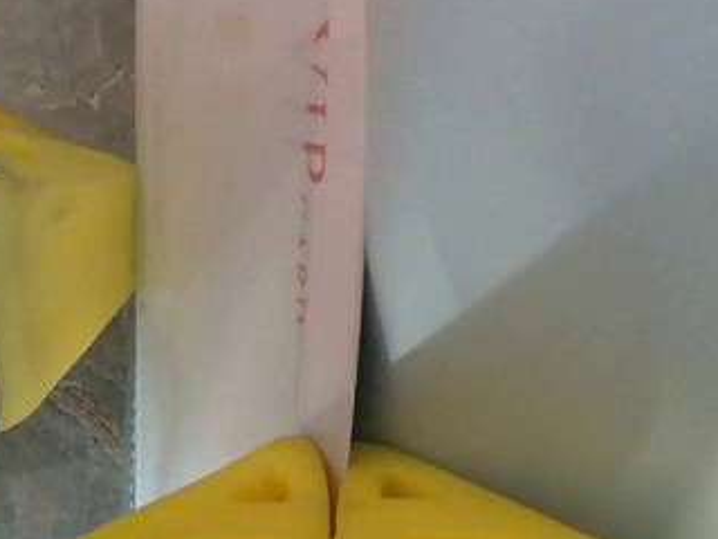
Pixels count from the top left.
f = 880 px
[request] Could you check which is nearer to the camera, pixel column 330, row 212 or pixel column 636, row 297?
[A] pixel column 330, row 212
[B] pixel column 636, row 297
[reply] B
[request] Could you check which is nearer to the camera, pixel column 429, row 477 or pixel column 102, row 236?
[A] pixel column 102, row 236
[B] pixel column 429, row 477
[reply] B
[request] Could you check which is nearer to the camera, pixel column 12, row 57 or pixel column 458, row 461?
[A] pixel column 458, row 461
[B] pixel column 12, row 57
[reply] A
[request] How far is pixel column 108, row 533 from me, looking through this camera?
[A] 2.6cm
[B] 7.5cm
[C] 4.4cm
[reply] B
[request] Pixel column 636, row 297 from pixel column 429, row 477, distance?
[A] 5.5cm
[B] 11.6cm
[C] 2.6cm
[reply] C
[request] How far apart, point to point, are pixel column 330, row 212 and pixel column 108, row 533?
[A] 3.9cm
[B] 10.4cm
[C] 2.4cm
[D] 6.4cm
[reply] A
